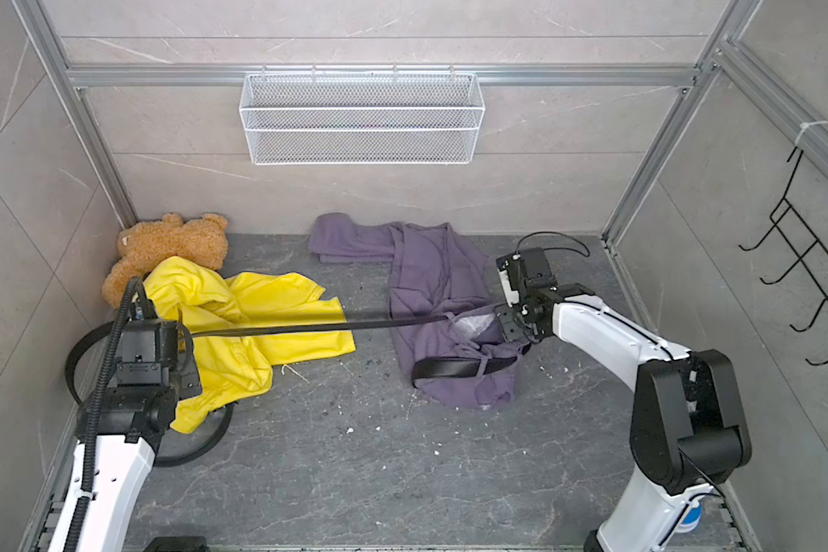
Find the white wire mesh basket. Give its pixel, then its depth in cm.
(299, 128), 95.1 cm
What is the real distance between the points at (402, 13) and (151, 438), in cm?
76.9
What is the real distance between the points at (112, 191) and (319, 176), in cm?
46.5
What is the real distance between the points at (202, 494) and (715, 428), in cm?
74.4
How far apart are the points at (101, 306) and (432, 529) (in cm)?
83.2
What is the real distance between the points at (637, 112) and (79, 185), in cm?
115.2
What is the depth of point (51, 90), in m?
0.921
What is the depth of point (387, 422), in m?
0.927
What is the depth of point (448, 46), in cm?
91.3
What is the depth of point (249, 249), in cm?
120.9
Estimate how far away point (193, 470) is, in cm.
86.8
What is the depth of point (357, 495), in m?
0.841
